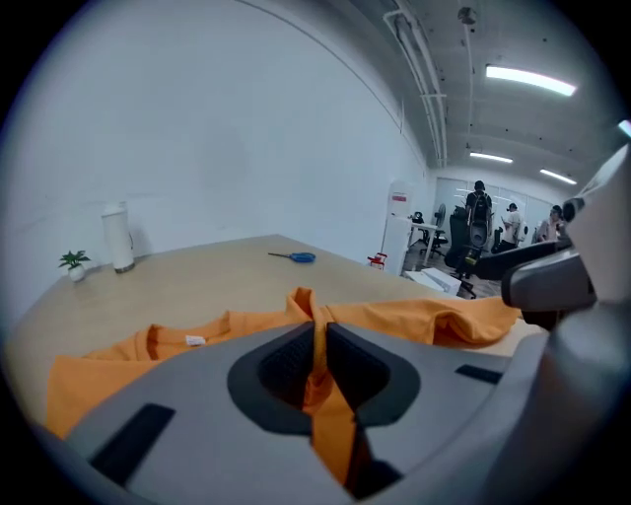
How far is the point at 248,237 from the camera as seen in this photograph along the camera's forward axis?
64.5 cm

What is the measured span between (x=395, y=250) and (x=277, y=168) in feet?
5.63

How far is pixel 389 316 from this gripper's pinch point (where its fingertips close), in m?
0.12

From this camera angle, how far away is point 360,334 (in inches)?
3.49

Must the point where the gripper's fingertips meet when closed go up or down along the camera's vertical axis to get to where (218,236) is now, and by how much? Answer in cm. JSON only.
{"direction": "up", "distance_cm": 11.7}

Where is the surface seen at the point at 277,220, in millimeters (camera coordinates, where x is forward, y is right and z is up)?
(732, -206, 158)

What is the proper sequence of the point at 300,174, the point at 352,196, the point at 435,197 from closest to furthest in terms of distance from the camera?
the point at 300,174 < the point at 352,196 < the point at 435,197

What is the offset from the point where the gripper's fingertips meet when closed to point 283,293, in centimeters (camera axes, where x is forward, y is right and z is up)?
(16.2, -7.4, -2.6)

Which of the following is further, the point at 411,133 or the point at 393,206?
the point at 411,133

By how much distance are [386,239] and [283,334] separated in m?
2.01

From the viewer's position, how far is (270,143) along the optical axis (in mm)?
585

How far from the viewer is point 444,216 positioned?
336.0 centimetres

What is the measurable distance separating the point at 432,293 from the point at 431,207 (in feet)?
16.55

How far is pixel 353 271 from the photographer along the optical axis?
1.277 ft

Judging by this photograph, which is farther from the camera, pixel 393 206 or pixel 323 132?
pixel 393 206

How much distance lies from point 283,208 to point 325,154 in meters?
0.46

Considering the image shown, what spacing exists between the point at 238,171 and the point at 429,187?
5097mm

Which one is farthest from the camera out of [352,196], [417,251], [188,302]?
[417,251]

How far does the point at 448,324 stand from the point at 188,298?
0.41m

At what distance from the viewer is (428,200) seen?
3.73m

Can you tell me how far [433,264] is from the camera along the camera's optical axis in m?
2.46

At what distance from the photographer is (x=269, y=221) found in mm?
702

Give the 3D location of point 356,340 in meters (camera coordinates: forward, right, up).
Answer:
(0.082, 0.023, -0.055)

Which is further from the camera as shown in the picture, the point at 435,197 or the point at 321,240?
the point at 435,197

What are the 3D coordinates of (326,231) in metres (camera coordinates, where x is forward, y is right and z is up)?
(1.029, 0.060, 0.142)

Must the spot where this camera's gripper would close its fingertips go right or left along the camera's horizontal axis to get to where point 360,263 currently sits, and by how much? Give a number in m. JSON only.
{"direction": "right", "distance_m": 0.121}

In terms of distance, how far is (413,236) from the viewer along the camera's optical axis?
3.46 m
